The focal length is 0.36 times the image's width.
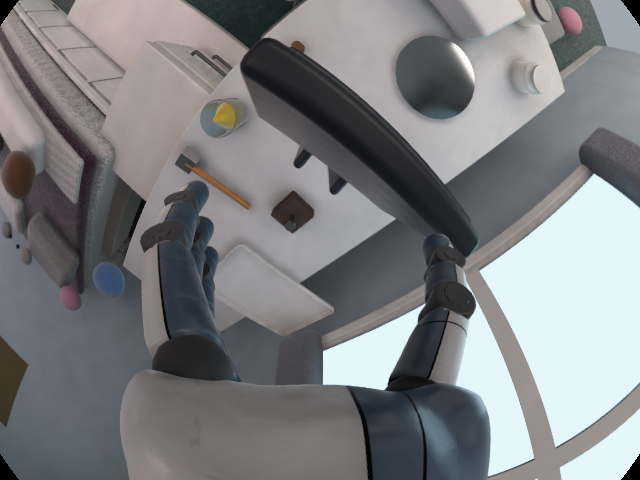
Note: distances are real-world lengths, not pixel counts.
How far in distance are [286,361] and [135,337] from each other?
5.041ft

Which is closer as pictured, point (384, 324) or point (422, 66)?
point (422, 66)

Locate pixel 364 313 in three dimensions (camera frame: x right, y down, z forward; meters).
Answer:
(0.225, 0.372, 1.121)

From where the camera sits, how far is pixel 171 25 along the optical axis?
67.5 cm

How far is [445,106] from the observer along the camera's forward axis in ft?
1.752

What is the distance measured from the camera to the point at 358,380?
78.8 centimetres

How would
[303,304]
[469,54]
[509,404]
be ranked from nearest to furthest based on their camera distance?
[509,404] → [469,54] → [303,304]

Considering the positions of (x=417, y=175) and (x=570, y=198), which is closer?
(x=417, y=175)

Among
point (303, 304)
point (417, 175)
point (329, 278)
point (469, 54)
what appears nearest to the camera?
point (417, 175)

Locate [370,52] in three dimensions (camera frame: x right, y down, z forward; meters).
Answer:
(0.135, -0.502, 0.469)

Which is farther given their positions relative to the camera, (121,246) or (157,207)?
(121,246)

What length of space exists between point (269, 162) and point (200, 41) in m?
0.922

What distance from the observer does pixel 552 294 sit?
0.442m

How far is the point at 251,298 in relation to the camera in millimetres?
1044

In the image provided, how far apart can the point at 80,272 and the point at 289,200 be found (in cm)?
160.4

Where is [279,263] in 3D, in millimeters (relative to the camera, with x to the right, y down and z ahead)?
(-162, 94, 913)

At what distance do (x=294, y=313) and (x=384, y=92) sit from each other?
1.008m

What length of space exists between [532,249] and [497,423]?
1.903 feet

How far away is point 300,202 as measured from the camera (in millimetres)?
707

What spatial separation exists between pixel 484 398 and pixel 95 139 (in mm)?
1694

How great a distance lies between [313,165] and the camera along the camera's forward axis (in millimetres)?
676

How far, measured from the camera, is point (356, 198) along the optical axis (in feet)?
2.432

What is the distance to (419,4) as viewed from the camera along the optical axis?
1.175 ft
